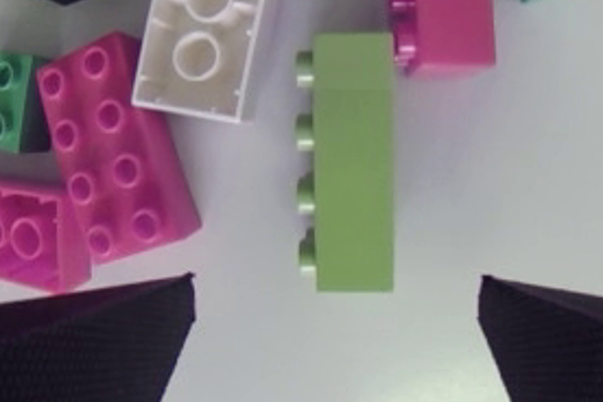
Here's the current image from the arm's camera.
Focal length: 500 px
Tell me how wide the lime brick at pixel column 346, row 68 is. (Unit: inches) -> 0.7 in
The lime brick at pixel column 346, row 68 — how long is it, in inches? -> 2.4 in
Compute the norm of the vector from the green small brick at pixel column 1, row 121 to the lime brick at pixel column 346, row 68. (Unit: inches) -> 4.2 in
